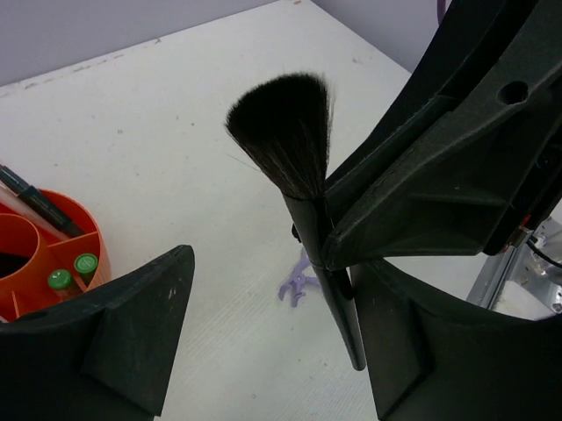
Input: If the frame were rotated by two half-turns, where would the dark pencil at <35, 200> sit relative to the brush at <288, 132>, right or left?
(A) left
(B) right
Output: (A)
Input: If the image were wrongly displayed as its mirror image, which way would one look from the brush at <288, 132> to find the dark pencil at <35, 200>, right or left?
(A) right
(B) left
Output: (A)
